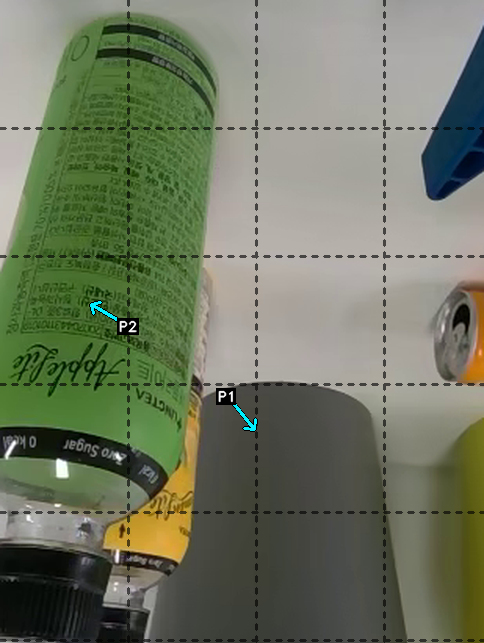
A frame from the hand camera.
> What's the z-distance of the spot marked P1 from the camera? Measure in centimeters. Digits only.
45.3
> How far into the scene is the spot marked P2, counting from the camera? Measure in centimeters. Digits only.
15.9
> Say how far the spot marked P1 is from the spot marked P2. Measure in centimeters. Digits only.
31.0
